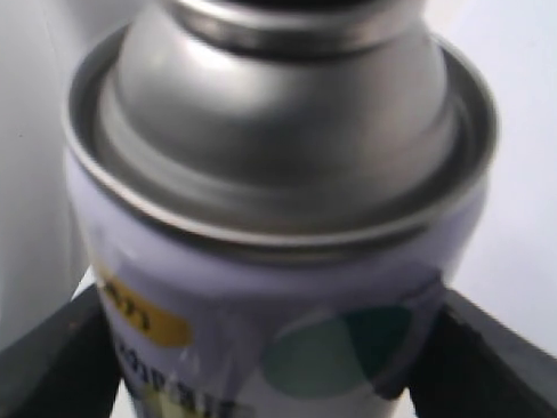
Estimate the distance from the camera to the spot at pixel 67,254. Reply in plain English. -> 941 millimetres, roughly.
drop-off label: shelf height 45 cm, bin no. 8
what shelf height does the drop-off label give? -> 45 cm
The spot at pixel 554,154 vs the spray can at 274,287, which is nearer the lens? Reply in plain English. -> The spray can at 274,287 is in front.
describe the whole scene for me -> A can with a shiny silver top fills most of the view, seen very close up and a bit blurry. Its pale lavender label has an orange patch, a green patch and some printed characters. Dark gripper fingers show at the lower left and right, against a plain grey and white background.
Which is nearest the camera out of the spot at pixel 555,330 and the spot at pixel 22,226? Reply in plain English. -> the spot at pixel 555,330
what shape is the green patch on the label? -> Rounded, roughly an oval
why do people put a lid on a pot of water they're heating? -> It traps heat so the water boils faster.
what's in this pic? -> A close-up of a metal can with a silver domed top and a pale lavender label, with dark gripper fingers on either side.
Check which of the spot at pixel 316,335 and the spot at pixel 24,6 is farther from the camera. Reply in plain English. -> It would be the spot at pixel 24,6.
